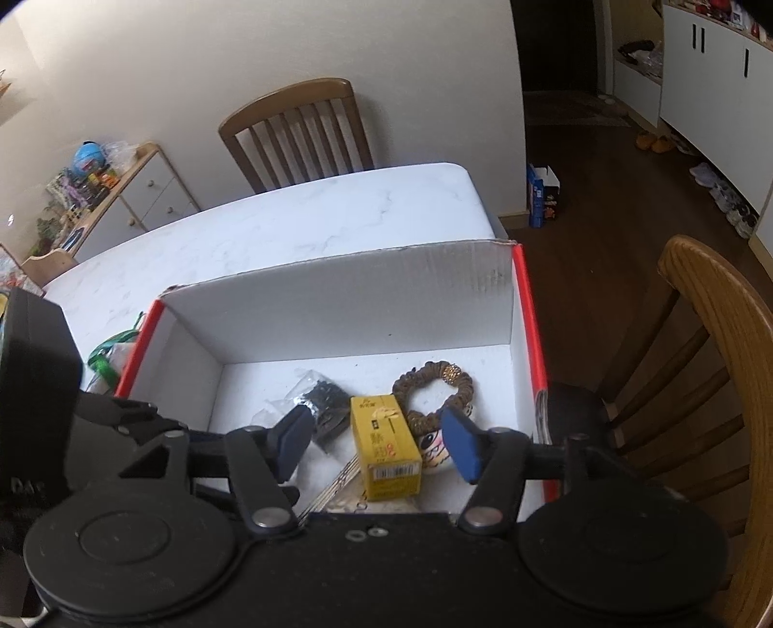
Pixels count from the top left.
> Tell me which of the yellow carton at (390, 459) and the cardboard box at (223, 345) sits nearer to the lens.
yellow carton
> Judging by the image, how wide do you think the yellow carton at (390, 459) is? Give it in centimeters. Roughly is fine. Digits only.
3
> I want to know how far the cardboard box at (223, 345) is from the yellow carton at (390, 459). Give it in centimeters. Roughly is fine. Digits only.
19
